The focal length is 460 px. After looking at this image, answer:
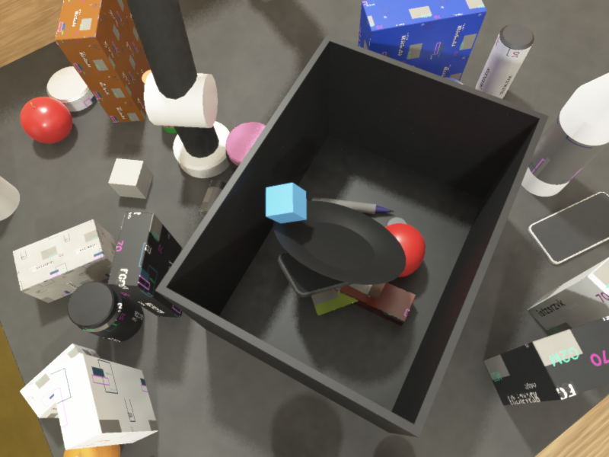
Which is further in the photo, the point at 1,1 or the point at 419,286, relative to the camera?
the point at 1,1

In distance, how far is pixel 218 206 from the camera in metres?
0.521

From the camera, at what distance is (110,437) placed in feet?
1.693

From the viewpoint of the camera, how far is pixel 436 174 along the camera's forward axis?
751 mm

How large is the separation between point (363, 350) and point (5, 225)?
62.9 centimetres

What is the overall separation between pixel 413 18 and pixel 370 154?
0.235 m

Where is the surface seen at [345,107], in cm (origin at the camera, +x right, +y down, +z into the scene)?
(6.5, -19.0, 71.9)

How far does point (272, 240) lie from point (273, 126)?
0.226m

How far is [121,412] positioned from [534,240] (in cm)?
63.7

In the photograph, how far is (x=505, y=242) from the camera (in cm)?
72.0

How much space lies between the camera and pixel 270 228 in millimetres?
736

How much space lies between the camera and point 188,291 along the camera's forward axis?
54.5 cm

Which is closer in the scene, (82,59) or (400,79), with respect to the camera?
(400,79)

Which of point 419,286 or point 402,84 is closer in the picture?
point 402,84

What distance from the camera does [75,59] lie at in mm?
697

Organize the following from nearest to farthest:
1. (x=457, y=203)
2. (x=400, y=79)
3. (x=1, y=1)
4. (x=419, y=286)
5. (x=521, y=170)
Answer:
(x=521, y=170), (x=400, y=79), (x=419, y=286), (x=457, y=203), (x=1, y=1)

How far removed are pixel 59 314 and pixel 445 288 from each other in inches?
23.31

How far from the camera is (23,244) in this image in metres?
0.756

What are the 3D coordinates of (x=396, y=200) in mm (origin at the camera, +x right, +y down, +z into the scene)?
(152, -46, 754)

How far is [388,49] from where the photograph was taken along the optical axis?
65.2 centimetres

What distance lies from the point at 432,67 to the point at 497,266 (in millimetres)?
324

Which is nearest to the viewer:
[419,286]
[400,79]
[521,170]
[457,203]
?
[521,170]

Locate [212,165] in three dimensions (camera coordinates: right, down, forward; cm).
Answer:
(-15.3, -10.5, 76.1)
